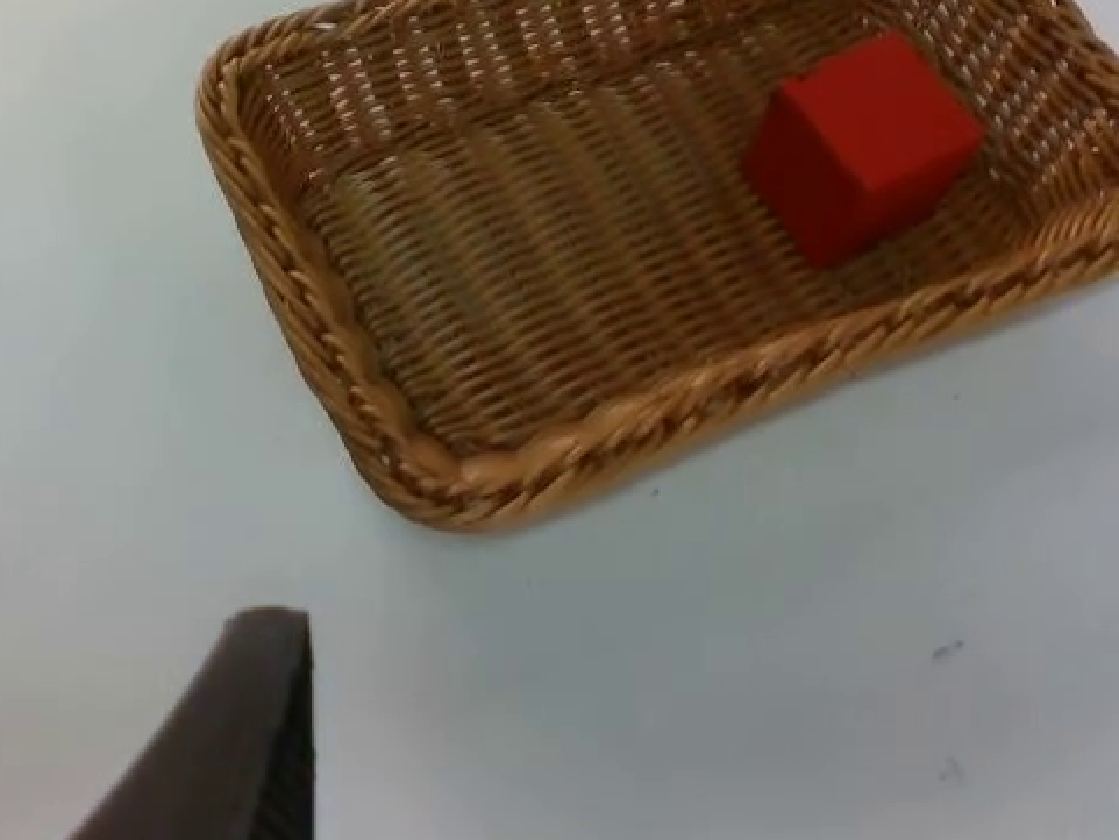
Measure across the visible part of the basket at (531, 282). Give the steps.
Real span ≈ 29.6 cm
Opposite edges: (277, 318), (1072, 5)
Span in pixels = √((1072 − 277)² + (318 − 5)²) = 854 px
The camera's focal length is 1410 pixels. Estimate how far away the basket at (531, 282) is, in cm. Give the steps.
Depth = focal length × real span ÷ span in pixels = 1410 × 29.6 ÷ 854 = 48.9 cm
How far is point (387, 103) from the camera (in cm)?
51.2
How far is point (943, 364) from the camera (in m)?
0.497
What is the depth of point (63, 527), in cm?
46.2
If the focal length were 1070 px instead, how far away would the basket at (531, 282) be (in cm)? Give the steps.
Depth = focal length × real span ÷ span in pixels = 1070 × 29.6 ÷ 854 = 37.1 cm
